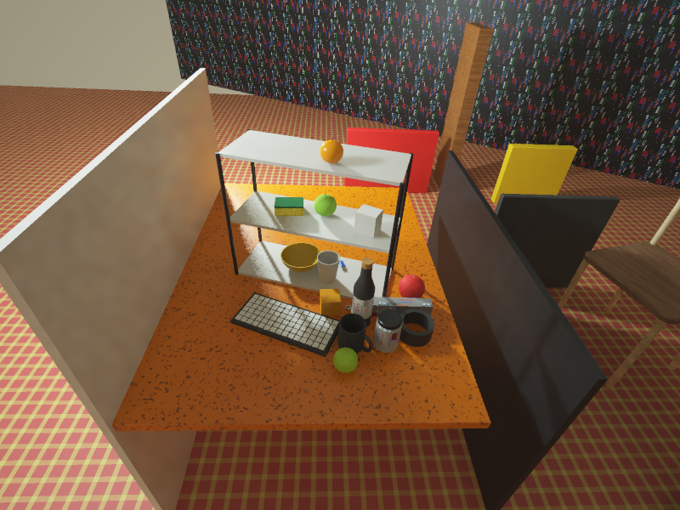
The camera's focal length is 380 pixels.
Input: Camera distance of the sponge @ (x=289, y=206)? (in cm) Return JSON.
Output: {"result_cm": 114.6}
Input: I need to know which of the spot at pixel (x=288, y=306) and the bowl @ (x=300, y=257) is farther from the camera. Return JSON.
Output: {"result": "bowl @ (x=300, y=257)"}
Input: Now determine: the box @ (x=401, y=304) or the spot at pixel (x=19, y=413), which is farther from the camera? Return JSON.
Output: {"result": "spot at pixel (x=19, y=413)"}
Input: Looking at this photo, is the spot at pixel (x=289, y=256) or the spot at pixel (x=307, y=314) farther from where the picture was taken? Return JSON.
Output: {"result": "spot at pixel (x=289, y=256)"}
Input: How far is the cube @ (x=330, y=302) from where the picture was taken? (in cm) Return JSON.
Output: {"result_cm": 110.4}
